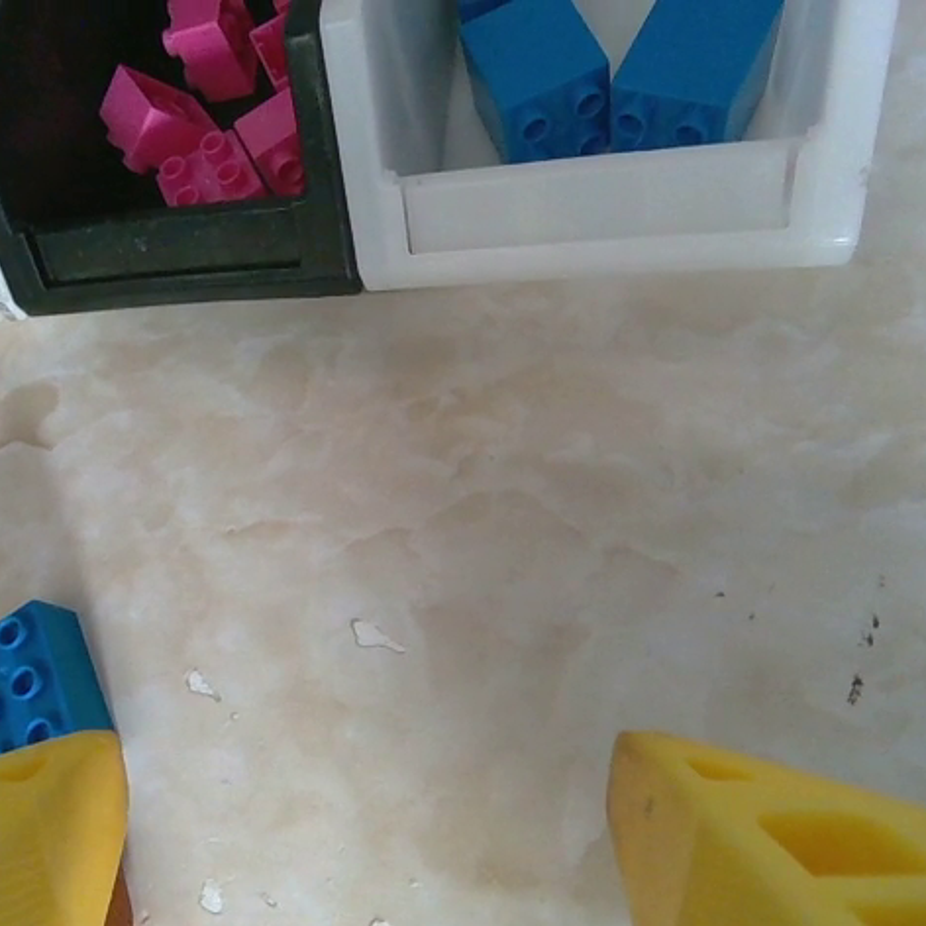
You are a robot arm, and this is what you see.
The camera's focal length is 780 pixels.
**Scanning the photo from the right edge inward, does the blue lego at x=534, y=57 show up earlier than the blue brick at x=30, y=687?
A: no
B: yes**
B

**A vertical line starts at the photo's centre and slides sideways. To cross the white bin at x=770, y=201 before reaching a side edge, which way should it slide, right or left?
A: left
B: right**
B

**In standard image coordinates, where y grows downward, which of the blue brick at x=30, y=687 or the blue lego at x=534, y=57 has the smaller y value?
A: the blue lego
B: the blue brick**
A

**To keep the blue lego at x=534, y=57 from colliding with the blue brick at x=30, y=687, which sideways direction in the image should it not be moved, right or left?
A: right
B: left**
B

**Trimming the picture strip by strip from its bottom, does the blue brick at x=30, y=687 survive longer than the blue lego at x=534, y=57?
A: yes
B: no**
B

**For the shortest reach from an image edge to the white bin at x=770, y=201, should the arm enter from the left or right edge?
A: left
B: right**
B

